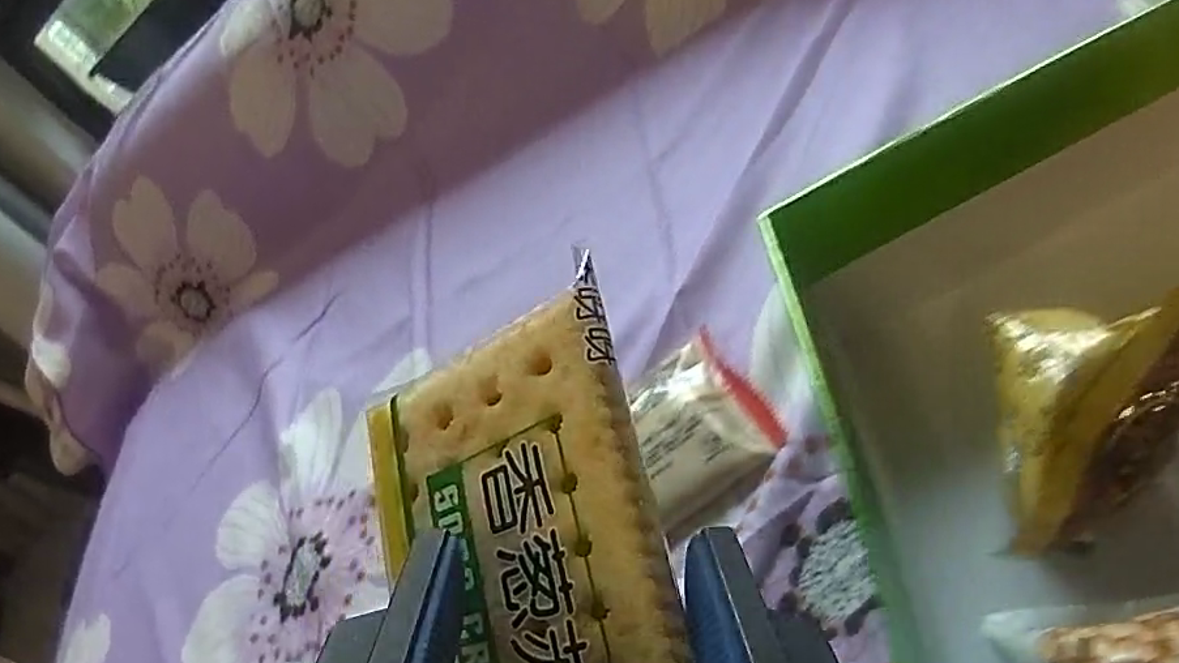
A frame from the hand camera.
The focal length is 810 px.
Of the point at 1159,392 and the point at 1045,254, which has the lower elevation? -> point at 1045,254
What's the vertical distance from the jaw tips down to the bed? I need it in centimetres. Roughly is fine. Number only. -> 13
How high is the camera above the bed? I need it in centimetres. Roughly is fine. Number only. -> 23
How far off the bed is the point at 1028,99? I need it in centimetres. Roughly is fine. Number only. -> 6
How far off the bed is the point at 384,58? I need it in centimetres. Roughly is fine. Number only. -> 8
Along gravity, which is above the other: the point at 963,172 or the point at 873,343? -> point at 963,172
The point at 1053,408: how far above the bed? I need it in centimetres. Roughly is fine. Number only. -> 5
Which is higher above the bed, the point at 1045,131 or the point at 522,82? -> point at 1045,131
